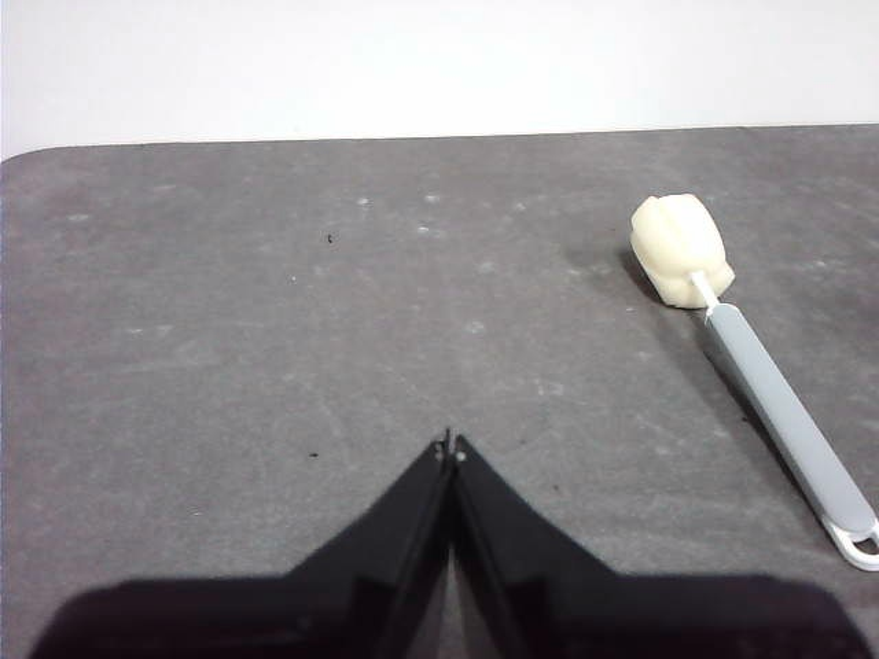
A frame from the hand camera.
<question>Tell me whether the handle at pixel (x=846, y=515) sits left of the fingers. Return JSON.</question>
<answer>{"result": false}</answer>
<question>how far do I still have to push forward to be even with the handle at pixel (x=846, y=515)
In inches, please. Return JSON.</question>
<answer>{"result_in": 4.0}</answer>
